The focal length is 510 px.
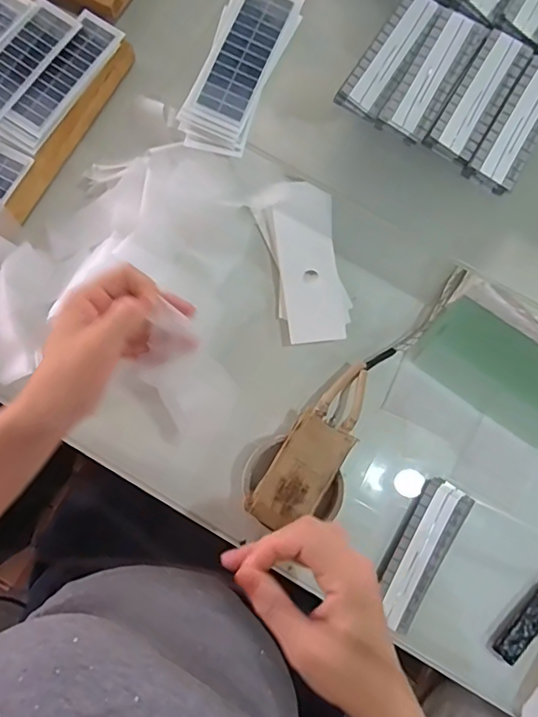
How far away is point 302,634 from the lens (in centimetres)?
30.1

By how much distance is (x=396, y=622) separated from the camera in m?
0.449

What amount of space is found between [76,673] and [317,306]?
34.4 centimetres

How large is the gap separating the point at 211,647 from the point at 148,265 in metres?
0.323

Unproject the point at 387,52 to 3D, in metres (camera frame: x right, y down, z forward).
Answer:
(0.103, -0.267, 0.450)

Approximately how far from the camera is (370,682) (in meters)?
0.305

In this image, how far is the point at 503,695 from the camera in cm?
45.1

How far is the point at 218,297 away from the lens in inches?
19.11

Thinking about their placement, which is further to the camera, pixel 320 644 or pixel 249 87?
pixel 249 87

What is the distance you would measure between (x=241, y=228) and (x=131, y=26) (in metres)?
0.288

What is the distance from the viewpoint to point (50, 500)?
0.747 metres

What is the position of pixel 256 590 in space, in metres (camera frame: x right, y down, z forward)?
(-0.008, 0.139, 0.307)

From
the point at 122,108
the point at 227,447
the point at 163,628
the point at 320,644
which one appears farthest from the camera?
the point at 122,108

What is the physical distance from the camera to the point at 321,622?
308 mm

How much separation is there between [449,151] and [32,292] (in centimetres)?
39.0

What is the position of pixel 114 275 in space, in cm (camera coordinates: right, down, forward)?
(-10.8, -5.8, 35.1)

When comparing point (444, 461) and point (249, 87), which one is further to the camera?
point (444, 461)

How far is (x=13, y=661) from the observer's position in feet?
0.851

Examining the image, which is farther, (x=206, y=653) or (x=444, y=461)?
(x=444, y=461)

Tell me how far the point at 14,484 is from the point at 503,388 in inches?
16.79

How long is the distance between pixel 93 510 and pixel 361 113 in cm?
48.7

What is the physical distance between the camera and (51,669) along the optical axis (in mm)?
259

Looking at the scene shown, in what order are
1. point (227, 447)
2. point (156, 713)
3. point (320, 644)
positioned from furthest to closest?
point (227, 447)
point (320, 644)
point (156, 713)
